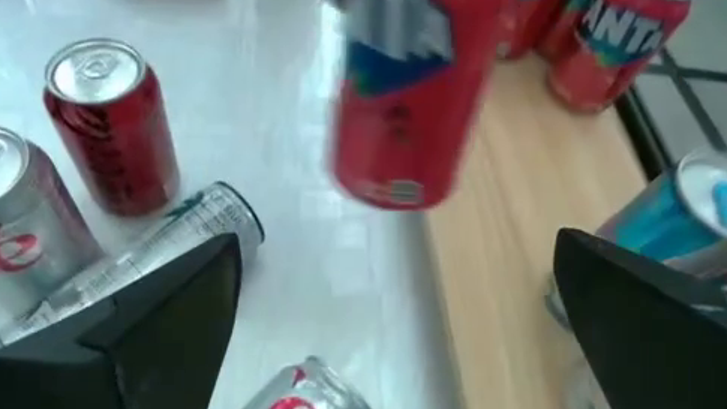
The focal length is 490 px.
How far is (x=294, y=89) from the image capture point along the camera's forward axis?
460 mm

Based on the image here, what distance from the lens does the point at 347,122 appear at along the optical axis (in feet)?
0.667

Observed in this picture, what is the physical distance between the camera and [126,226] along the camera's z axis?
354mm

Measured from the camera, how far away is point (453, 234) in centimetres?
35.4

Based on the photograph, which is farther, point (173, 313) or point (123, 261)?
point (123, 261)

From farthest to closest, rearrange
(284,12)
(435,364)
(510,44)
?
(284,12), (510,44), (435,364)

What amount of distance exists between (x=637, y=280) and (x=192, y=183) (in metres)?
0.355

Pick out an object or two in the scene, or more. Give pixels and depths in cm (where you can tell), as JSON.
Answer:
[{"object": "red can", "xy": [105, 122], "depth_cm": 26.7}, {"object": "slim silver can", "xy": [165, 256]}]

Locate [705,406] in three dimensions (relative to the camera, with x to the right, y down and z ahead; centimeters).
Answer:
(4.9, 2.9, 7.2)

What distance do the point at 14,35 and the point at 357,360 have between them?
42.5 cm

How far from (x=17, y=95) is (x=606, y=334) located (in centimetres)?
47.3

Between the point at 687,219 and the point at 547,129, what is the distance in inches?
8.35

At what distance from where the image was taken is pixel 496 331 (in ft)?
1.051

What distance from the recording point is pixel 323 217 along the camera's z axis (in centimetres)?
39.4

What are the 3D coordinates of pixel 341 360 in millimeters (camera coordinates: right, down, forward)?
(-16, 107, 340)

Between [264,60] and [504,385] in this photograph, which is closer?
[504,385]

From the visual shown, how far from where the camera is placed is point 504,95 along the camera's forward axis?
43.8 cm

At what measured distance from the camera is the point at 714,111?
1894mm
